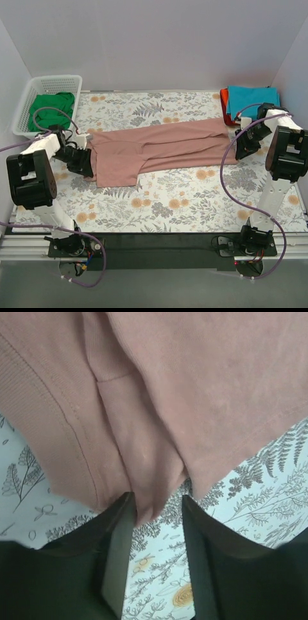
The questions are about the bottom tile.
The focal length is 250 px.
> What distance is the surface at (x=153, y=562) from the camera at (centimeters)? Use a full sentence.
The depth of the surface at (x=153, y=562) is 21.3 centimeters.
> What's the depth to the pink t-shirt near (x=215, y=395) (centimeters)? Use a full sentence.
In camera coordinates, the pink t-shirt near (x=215, y=395) has a depth of 14.3 centimeters.
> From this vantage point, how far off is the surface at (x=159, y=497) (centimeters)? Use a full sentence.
In camera coordinates, the surface at (x=159, y=497) has a depth of 15.5 centimeters.
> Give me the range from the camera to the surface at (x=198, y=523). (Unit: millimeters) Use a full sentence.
In camera coordinates, the surface at (x=198, y=523) has a depth of 96 millimeters.
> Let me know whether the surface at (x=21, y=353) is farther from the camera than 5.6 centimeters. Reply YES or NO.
YES
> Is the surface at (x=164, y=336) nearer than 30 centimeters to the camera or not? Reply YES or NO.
YES
